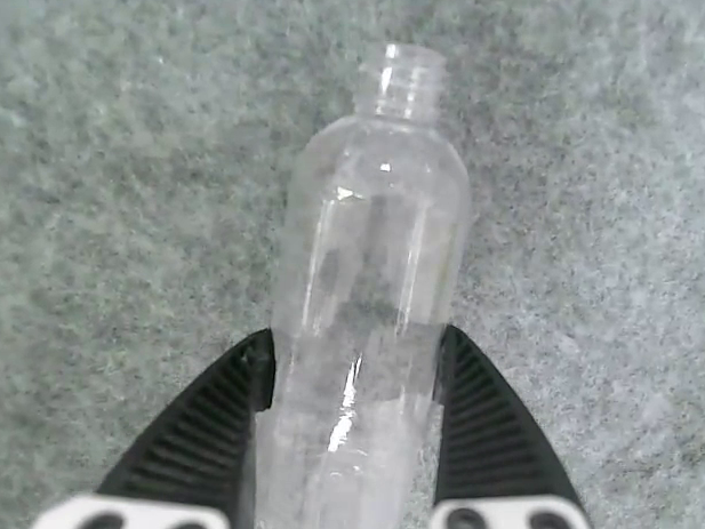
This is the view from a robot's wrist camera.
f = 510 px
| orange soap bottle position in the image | orange soap bottle not visible |
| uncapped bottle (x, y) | (369, 265) |
